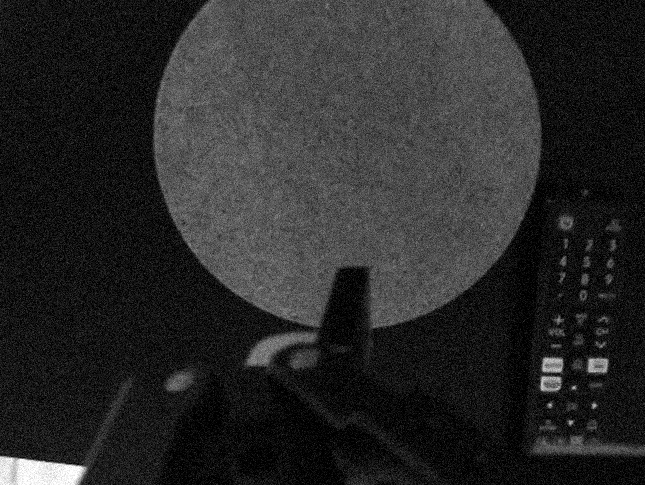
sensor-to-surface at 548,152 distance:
33.2 centimetres
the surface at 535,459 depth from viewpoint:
8.2 centimetres
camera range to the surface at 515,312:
34.8 centimetres
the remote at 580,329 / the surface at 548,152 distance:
9.0 centimetres
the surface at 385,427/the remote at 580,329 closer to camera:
the surface at 385,427
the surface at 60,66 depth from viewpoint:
32.9 centimetres
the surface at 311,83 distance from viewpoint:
32.3 centimetres
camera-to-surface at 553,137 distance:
33.0 centimetres
